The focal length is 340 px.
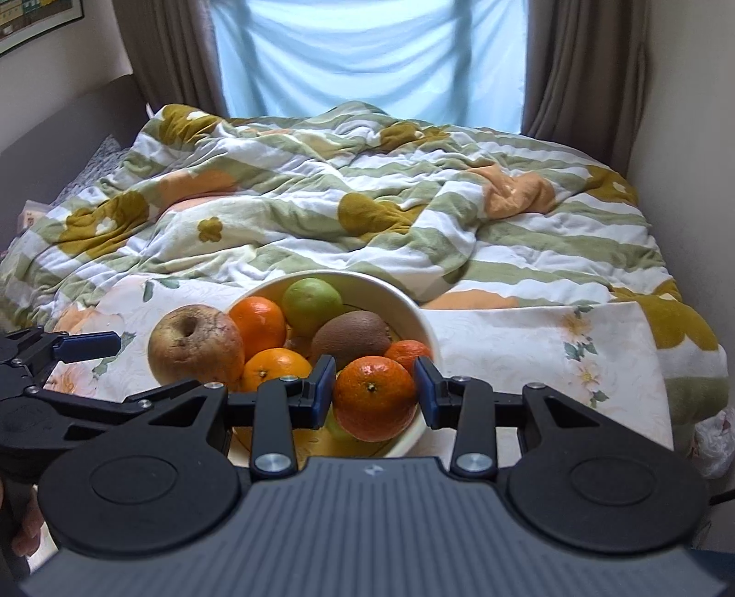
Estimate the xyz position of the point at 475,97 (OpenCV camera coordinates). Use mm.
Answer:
(413, -739, 1182)

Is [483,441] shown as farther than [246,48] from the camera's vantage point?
No

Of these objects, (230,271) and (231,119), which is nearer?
(230,271)

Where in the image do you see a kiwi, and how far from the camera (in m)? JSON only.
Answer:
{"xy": [356, 339], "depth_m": 0.243}

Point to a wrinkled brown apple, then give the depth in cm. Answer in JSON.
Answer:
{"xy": [195, 350], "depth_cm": 18.8}

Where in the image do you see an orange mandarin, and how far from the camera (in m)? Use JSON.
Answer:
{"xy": [375, 397], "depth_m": 0.116}

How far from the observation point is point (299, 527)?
0.134ft

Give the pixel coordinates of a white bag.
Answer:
[715, 441]

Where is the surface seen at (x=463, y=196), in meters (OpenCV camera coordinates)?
(0.187, -0.175, 0.668)

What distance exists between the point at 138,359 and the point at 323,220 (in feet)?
1.531

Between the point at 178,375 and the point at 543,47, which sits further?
the point at 543,47

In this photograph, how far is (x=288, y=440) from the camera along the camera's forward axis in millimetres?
66

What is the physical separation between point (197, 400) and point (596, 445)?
99mm

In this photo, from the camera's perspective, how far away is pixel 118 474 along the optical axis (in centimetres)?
4.3

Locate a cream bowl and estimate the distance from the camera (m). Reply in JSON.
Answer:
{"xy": [410, 307], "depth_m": 0.274}

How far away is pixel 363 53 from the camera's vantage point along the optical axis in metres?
1.137

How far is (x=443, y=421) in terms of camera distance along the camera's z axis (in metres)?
0.095

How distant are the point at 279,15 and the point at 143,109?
0.765 m

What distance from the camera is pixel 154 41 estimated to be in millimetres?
957

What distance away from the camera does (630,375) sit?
0.236 meters

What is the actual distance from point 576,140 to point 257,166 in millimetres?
1107

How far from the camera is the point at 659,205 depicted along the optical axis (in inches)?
29.19
